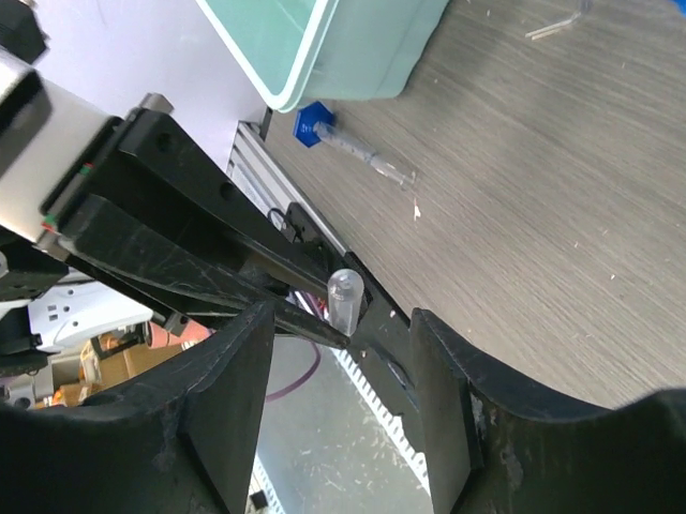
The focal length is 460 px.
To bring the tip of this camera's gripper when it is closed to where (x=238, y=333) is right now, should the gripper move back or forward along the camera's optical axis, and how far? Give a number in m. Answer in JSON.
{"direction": "back", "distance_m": 0.039}

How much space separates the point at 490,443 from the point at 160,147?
17.0 centimetres

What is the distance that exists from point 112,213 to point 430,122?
34.7 cm

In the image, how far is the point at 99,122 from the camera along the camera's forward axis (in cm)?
18.5

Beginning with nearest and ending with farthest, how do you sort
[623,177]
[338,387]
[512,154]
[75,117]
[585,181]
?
1. [75,117]
2. [623,177]
3. [585,181]
4. [512,154]
5. [338,387]

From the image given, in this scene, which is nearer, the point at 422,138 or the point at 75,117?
the point at 75,117

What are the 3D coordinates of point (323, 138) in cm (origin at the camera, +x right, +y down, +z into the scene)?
(-2.4, -14.1, 55.3)

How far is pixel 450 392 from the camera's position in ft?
0.285

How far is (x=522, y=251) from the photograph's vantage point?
0.385 meters

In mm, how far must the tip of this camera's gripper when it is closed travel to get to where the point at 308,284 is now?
63

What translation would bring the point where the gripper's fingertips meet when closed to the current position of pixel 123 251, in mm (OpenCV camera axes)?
(-82, -20, 28)

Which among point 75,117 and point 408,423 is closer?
point 75,117

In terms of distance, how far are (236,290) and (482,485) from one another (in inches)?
5.77

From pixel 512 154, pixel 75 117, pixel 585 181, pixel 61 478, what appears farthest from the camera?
pixel 512 154

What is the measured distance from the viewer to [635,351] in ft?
1.056

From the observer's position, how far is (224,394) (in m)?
0.090

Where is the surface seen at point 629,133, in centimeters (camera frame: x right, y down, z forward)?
(19.7, -8.5, 31.3)

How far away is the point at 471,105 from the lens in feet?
1.354

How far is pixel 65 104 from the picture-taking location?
0.177 metres

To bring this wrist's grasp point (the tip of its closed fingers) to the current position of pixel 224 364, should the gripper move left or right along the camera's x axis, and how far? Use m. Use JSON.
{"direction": "left", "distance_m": 0.022}

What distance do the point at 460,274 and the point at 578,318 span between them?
0.379ft

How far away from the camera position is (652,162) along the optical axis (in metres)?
0.303

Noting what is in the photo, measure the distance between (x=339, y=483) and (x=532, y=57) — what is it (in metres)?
0.556

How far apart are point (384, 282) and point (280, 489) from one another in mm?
458

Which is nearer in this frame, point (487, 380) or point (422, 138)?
point (487, 380)

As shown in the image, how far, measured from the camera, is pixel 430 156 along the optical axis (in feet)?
1.494

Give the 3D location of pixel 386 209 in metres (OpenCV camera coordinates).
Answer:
(0.048, -0.053, 0.512)
